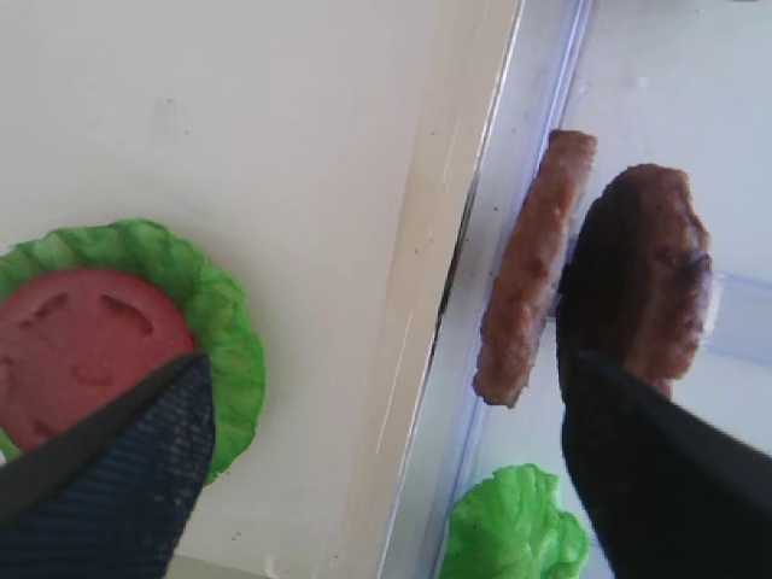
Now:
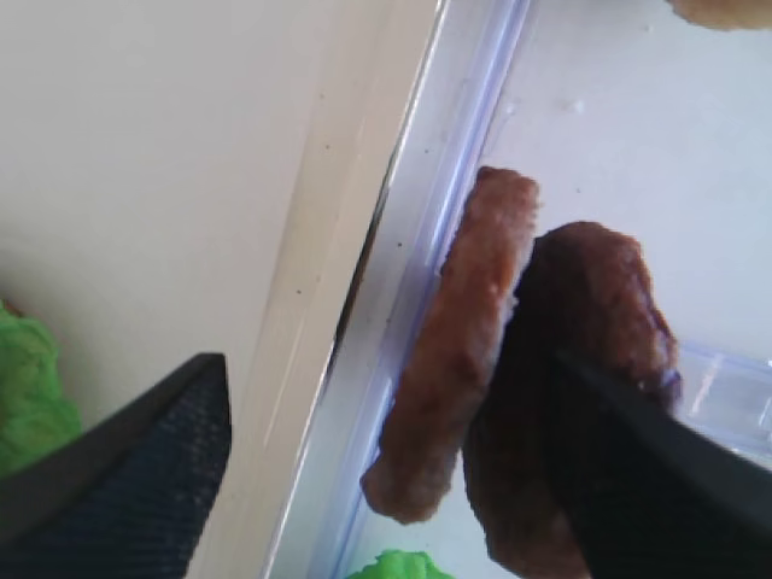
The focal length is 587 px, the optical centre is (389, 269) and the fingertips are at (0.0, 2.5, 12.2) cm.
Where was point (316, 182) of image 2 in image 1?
[425, 159]
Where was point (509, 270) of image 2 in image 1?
[570, 198]
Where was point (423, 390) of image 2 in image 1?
[509, 287]
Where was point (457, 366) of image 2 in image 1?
[532, 267]
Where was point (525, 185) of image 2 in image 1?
[585, 139]
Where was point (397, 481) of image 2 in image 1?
[495, 359]
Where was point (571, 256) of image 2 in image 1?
[629, 188]
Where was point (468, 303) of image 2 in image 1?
[539, 224]
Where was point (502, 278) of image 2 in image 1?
[564, 203]
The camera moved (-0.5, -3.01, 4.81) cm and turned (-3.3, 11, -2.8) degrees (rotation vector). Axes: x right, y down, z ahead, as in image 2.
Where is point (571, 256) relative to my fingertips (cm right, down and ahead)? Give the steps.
Match in image 1: (629, 188)
Lens distortion: small
Without the rotation = (629, 188) rotated by (3.3, -11, 2.8) degrees = (511, 167)
Disparity in y = 167 − 256 = -89 px
Pixels from centre = 167 − 269 = -102 px
Depth = (focal length × move down − pixels from centre × move ahead) ÷ disparity = (587 × (-3.01) − (-102) × 4.81) ÷ (-89) = (-1766.87 − (-490.62)) ÷ (-89) = -1276.25 ÷ (-89) = 14.3 cm
Right of the camera = (x − centre x) × depth ÷ focal length = (571 − 389) × 14.3 ÷ 587 = 4.4 cm
Down from the camera = (y − centre y) × depth ÷ focal length = (256 − 269) × 14.3 ÷ 587 = -0.3 cm
Offset = (right, down, depth) − fingertips = (4.4, -0.3, 14.3) − (0.0, 2.5, 12.2) = (4.4, -2.8, 2.1) cm
Between the fingers? no
